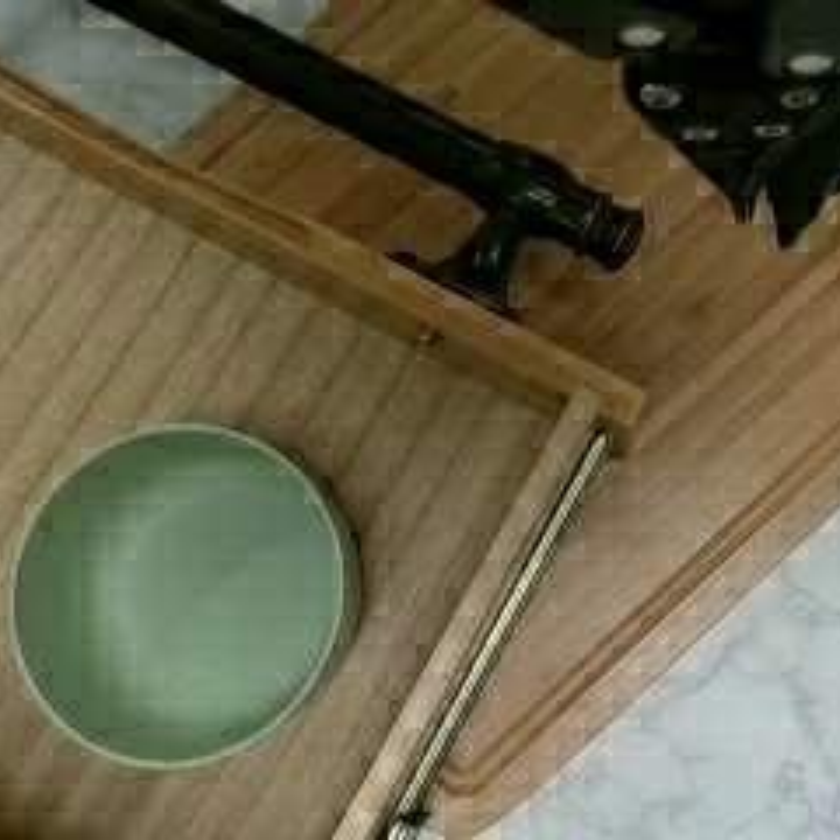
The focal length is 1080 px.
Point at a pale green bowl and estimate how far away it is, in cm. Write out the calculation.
Location: (176, 586)
Edge pixels: (63, 479), (293, 709)
Apparent size = sqrt((293 - 63)^2 + (709 - 479)^2) = 325 px
True size ≈ 11.5 cm
Distance from the camera = focal length * true size / apparent size = 1080 * 11.5 / 325 = 38.2 cm
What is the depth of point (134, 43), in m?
0.469
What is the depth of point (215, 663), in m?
0.404
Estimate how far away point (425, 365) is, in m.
0.418
